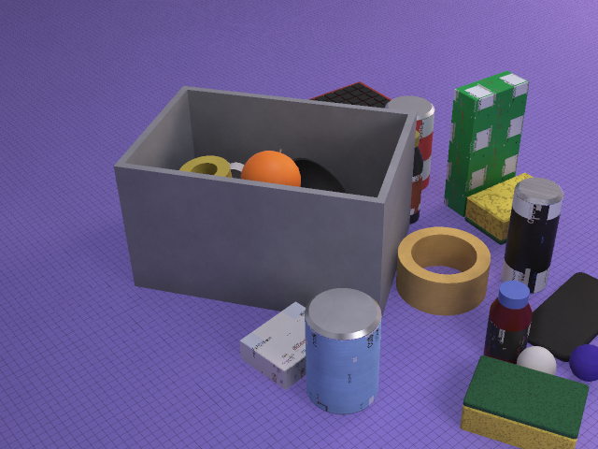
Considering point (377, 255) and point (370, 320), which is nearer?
point (370, 320)

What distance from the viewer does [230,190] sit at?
89.2 cm

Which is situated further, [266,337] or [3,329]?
[3,329]

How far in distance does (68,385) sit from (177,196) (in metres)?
0.230

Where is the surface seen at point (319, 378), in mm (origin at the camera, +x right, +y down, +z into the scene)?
(20, 150, 822)

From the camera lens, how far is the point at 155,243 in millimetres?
967

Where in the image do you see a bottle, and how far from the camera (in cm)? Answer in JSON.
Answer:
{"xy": [508, 323], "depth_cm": 85.3}

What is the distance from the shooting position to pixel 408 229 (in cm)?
109.8

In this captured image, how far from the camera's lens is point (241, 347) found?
899 millimetres

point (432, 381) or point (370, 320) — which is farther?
point (432, 381)

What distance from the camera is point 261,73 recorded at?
1487 mm

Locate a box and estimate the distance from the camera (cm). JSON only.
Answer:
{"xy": [484, 136], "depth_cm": 105.7}

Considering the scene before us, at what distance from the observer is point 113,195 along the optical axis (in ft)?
3.867

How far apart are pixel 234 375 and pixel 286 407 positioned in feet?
0.235

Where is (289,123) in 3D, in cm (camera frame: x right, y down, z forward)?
(-1.2, -12.6, 105.1)

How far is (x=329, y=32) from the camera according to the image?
1629mm

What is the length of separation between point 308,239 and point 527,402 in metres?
0.276

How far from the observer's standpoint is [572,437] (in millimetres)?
768

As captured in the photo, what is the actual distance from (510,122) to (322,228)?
1.102 ft
